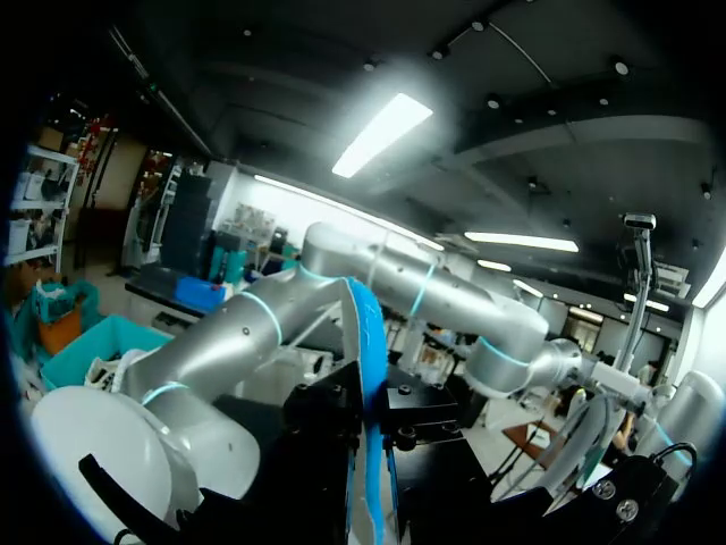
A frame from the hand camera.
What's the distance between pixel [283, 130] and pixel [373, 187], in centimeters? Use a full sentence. The segment joining pixel [283, 130] and pixel [373, 187] has a length of 205.7 cm.
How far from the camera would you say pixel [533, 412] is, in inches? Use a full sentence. The estimated depth of pixel [533, 412] from the camera is 104.9 in.
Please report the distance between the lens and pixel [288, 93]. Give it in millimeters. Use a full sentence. In camera coordinates, pixel [288, 93] has a depth of 2385 mm.
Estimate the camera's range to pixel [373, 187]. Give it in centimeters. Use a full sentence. In this image, the depth of pixel [373, 187] is roughly 437.9 cm.
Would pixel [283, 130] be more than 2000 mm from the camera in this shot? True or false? true
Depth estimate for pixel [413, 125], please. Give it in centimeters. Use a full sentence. Looking through the camera, pixel [413, 125] is about 159.3 cm away.
